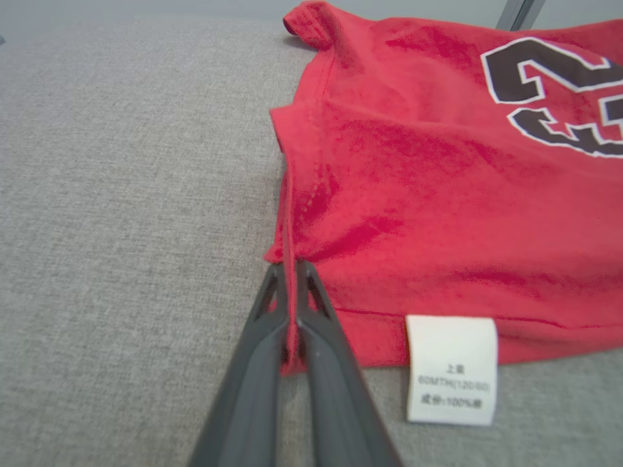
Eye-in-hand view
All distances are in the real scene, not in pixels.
Going straight from the spot at column 561, row 147 to the spot at column 494, row 426 covers 15 cm.
Along the camera's viewing axis, the white label at column 450, row 369 is 9 cm out.
The spot at column 222, row 355 is at a depth of 10 cm.
The z-distance from the camera to the spot at column 33, row 420 is 8 cm.
The distance from the camera to the spot at column 561, row 147 is 17 cm.
